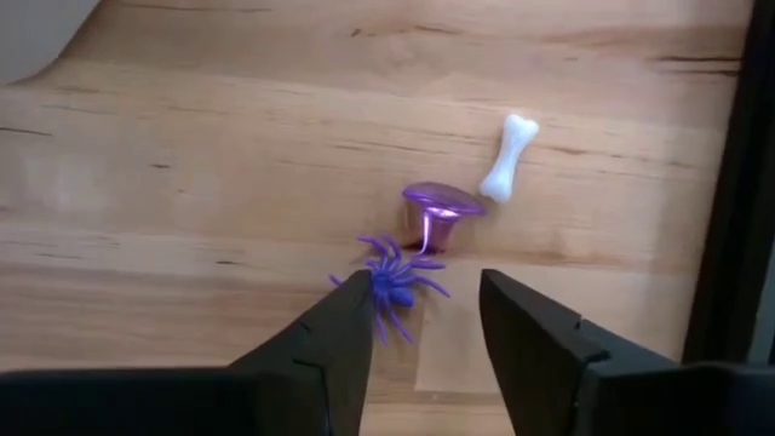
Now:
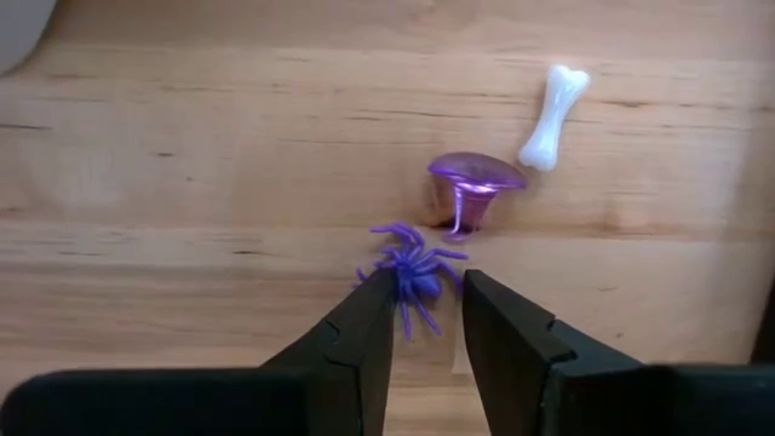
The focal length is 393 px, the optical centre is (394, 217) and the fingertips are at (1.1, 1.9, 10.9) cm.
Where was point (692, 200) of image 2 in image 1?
[624, 235]
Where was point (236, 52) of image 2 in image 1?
[238, 81]
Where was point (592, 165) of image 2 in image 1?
[541, 200]
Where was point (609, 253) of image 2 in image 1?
[557, 278]
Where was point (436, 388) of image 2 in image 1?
[398, 404]
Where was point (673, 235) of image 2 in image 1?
[609, 265]
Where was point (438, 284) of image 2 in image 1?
[412, 296]
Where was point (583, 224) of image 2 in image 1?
[533, 251]
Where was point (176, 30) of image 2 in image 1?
[186, 59]
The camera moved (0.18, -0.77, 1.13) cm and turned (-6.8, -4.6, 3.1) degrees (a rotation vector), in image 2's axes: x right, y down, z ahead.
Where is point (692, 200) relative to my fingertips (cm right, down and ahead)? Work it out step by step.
In image 1: (624, 235)
Lens distortion: small
With the camera's turn undone = (624, 235) rotated by (6.8, 4.6, -3.1) degrees = (669, 174)
Parallax in y = 174 − 200 = -26 px
Pixels from centre = 174 − 217 = -43 px
Depth = (focal length × move down − pixels from centre × move ahead) ÷ parallax = (393 × (-0.77) − (-43) × 1.13) ÷ (-26) = (-302.61 − (-48.59)) ÷ (-26) = -254.02 ÷ (-26) = 9.8 cm
Right of the camera = (x − centre x) × depth ÷ focal length = (692 − 394) × 9.8 ÷ 393 = 7.4 cm
Down from the camera = (y − centre y) × depth ÷ focal length = (200 − 217) × 9.8 ÷ 393 = -0.4 cm
Offset = (right, down, depth) − fingertips = (7.4, -0.4, 9.8) − (1.1, 1.9, 10.9) = (6.3, -2.3, -1.1) cm
Would closing now pinch that exact spot? no
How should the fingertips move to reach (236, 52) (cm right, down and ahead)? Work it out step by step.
In image 1: (238, 81)
Lens distortion: small
With the camera's turn undone = (238, 81) rotated by (6.8, 4.6, -3.1) degrees = (259, 39)
Parallax in x = 259 − 236 = 23 px
Pixels from centre = 259 − 394 = -135 px
Depth = (focal length × move right − pixels from centre × move ahead) ÷ parallax = (393 × 0.18 − (-135) × 1.13) ÷ 23 = (70.74 − (-152.55)) ÷ 23 = 223.29 ÷ 23 = 9.7 cm
Right of the camera = (x − centre x) × depth ÷ focal length = (236 − 394) × 9.7 ÷ 393 = -3.9 cm
Down from the camera = (y − centre y) × depth ÷ focal length = (52 − 217) × 9.7 ÷ 393 = -4.1 cm
Offset = (right, down, depth) − fingertips = (-3.9, -4.1, 9.7) − (1.1, 1.9, 10.9) = (-5.0, -6.0, -1.2) cm
Would closing now pinch that exact spot? no
